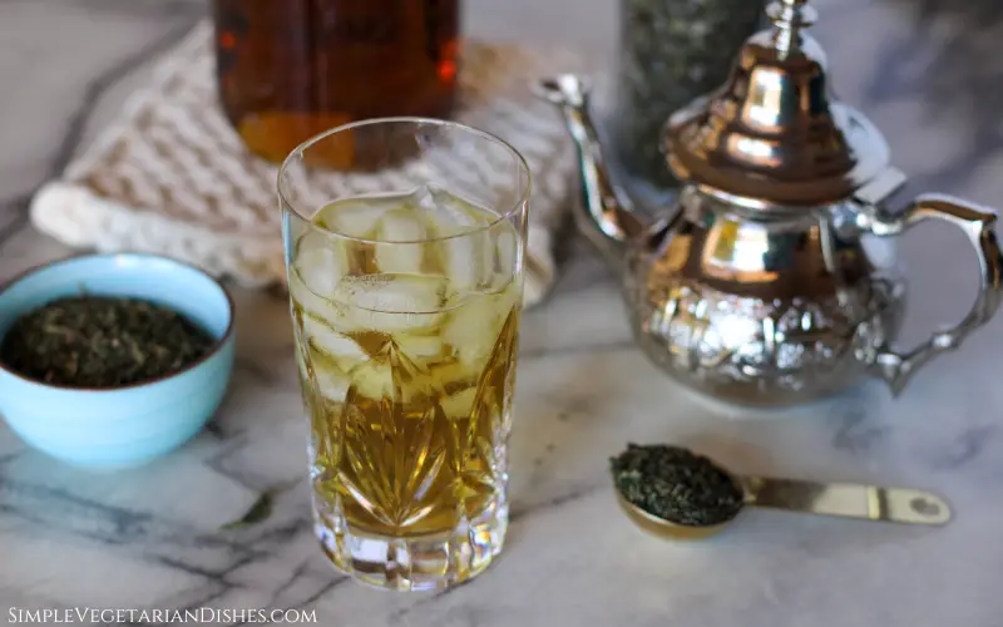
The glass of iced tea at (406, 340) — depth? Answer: Around 0.483 m.
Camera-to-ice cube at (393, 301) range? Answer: 0.485 m or so.
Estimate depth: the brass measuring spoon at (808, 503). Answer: I'd estimate 0.542 m.
